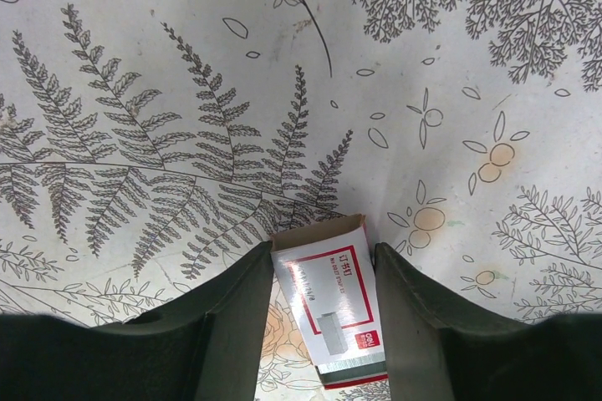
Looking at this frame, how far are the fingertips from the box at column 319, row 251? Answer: The gap from the gripper tips to the box is around 11 millimeters.
